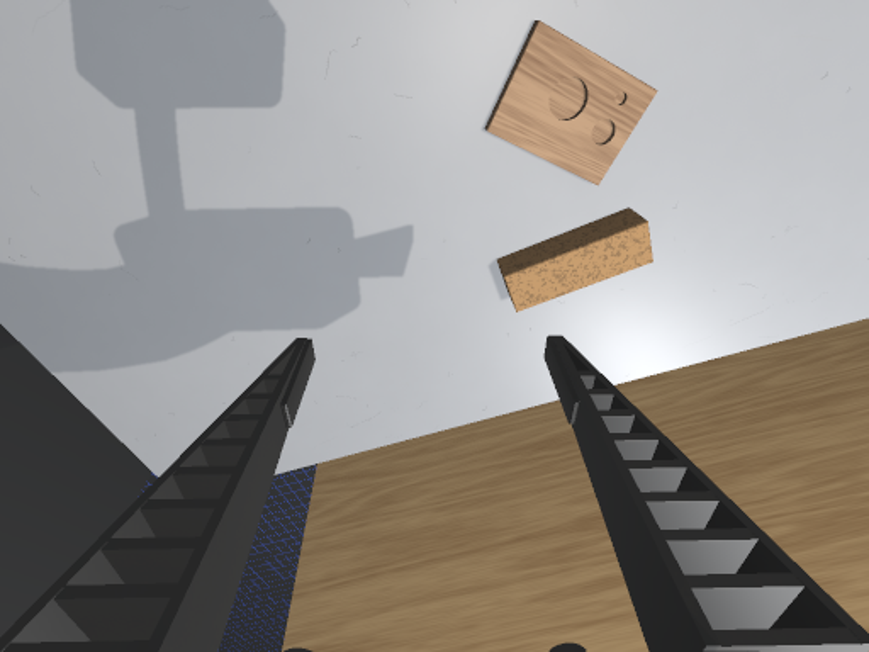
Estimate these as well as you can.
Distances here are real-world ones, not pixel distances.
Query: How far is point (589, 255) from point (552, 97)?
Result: approximately 103 millimetres
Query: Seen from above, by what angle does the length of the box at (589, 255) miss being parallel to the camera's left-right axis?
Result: approximately 22°
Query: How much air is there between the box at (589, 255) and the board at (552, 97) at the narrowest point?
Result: approximately 28 millimetres
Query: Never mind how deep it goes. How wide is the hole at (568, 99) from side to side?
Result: approximately 24 millimetres
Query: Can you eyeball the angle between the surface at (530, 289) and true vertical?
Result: approximately 90°
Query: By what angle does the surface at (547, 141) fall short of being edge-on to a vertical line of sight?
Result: approximately 90°
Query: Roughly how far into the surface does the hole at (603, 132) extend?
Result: approximately 5 millimetres
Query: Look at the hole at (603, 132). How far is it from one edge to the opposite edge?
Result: approximately 15 millimetres
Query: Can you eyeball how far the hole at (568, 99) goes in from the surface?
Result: approximately 5 millimetres
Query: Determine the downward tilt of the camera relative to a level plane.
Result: approximately 57°
